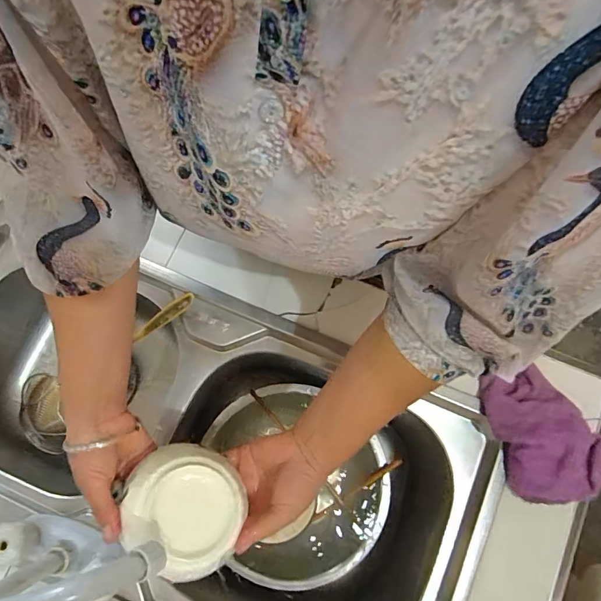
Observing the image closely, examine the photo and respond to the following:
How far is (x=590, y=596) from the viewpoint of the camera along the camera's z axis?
53.3 cm

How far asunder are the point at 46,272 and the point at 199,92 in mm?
220

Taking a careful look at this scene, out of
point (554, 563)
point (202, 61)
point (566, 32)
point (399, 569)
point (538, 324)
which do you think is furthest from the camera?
point (399, 569)

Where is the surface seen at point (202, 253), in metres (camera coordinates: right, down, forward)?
(-0.138, -0.064, 0.584)

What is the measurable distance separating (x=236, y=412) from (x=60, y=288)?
1.156 feet

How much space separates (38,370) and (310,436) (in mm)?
513

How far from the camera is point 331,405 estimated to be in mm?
385

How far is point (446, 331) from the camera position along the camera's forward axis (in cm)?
32.5

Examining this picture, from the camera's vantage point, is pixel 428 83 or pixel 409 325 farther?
pixel 409 325

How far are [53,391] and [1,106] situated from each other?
1.513 feet

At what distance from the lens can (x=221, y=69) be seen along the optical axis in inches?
8.08

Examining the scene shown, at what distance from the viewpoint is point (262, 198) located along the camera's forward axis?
0.264 m

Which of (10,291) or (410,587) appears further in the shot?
(10,291)

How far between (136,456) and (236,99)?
1.110 feet

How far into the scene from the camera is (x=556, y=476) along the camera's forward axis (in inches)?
19.17

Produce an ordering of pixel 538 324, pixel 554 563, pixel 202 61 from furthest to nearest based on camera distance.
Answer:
1. pixel 554 563
2. pixel 538 324
3. pixel 202 61

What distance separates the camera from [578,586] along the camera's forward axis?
550 mm

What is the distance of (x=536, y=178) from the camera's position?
226 millimetres

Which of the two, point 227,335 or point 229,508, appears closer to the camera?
point 229,508

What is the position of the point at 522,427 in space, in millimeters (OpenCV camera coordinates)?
(259, 153, 510)

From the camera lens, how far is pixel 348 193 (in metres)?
0.240

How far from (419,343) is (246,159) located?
0.196 metres

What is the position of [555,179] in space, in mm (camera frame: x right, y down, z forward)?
(107, -50, 195)
